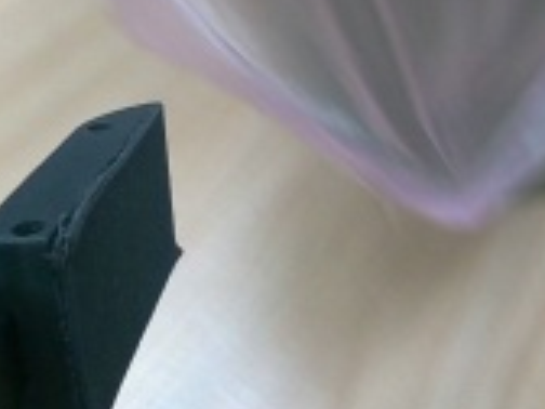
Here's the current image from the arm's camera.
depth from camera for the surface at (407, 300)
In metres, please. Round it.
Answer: The surface at (407, 300) sits about 0.22 metres away.
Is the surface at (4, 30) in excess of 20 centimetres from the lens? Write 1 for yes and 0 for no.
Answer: 1
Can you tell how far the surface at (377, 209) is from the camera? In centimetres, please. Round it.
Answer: I'd say 25 centimetres.
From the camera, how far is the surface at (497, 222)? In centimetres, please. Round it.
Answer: 24 centimetres or so.
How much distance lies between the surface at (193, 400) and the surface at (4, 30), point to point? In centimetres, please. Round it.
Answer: ~24 centimetres
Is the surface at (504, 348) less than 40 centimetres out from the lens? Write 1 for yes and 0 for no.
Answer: 1
